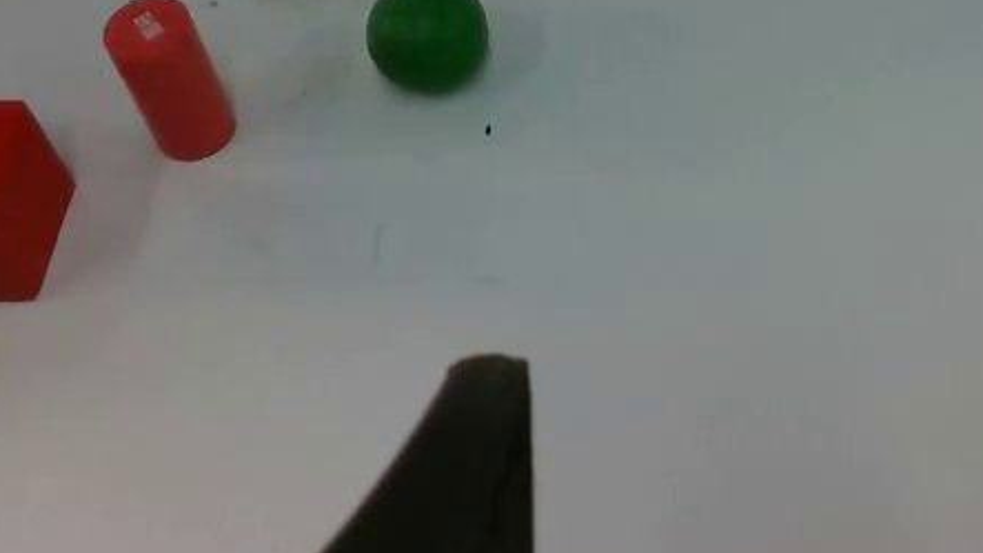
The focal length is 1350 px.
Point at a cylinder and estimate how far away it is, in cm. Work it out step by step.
Location: (154, 41)
Opposite edges: (133, 96), (208, 59)
Size in pixels = √((208 - 133)² + (96 - 59)²) = 84 px
True size ≈ 2.7 cm
Depth = focal length · true size / size in pixels = 1350 · 2.7 / 84 = 43.4 cm
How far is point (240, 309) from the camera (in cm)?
44.8
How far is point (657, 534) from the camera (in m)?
0.39
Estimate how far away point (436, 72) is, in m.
0.49
